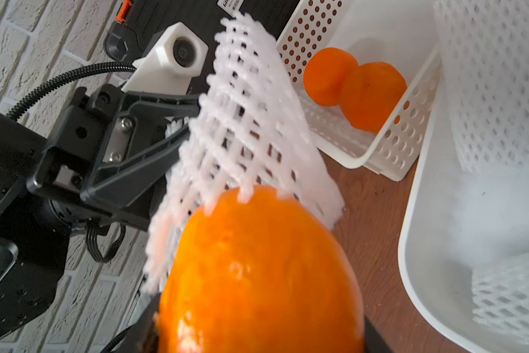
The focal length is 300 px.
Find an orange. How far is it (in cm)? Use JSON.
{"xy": [260, 315], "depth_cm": 6.2}
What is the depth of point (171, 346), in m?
0.065
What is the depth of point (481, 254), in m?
0.245
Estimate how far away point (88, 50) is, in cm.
57.0
